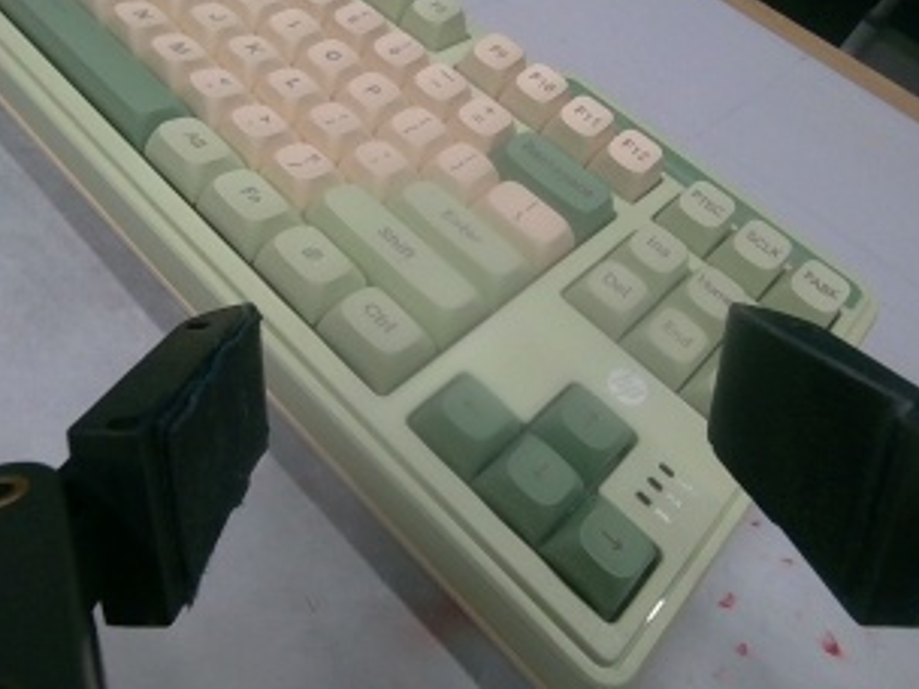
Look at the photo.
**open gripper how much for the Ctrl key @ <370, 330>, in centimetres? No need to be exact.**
approximately 2 cm

